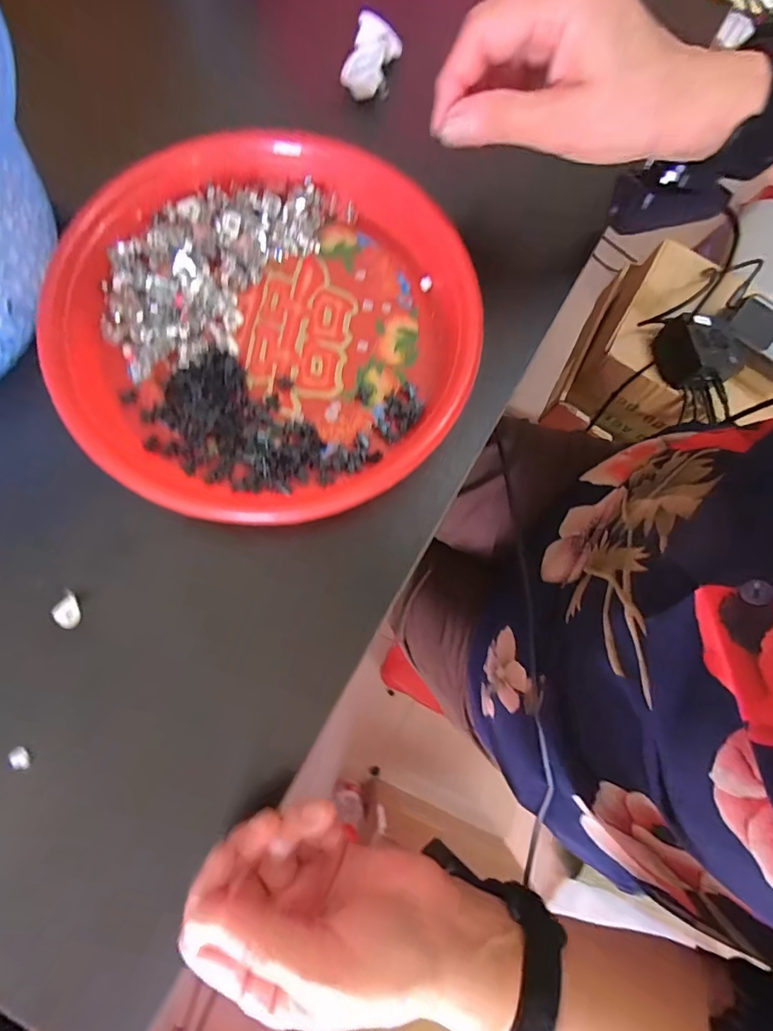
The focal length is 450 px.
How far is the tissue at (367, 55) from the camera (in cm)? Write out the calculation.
Edges: (382, 18), (355, 101)
Physical size ≈ 6.0 cm
Size in pixels = √((382 - 355)² + (101 - 18)²) = 87 px
Distance from the camera = focal length × physical size / size in pixels = 450 × 6.0 / 87 = 31.0 cm
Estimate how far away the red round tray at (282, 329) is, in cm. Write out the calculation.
Edges: (36, 326), (484, 326)
Physical size ≈ 26.7 cm
Size in pixels = 484 - 36 = 448 px
Distance from the camera = focal length × physical size / size in pixels = 450 × 26.7 / 448 = 26.8 cm
